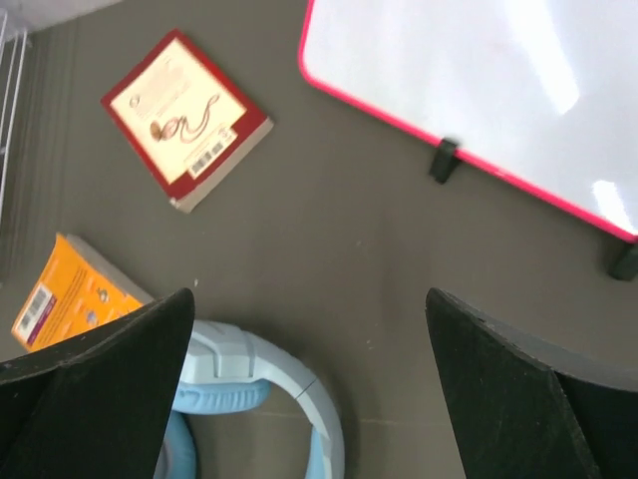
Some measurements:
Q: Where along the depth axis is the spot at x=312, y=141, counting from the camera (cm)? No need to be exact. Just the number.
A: 38
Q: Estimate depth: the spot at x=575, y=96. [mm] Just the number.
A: 247
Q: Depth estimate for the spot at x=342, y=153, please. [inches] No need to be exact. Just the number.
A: 14
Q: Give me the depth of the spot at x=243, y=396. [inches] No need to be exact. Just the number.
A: 11
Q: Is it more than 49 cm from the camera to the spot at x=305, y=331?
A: no
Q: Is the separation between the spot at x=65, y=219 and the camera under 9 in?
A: no
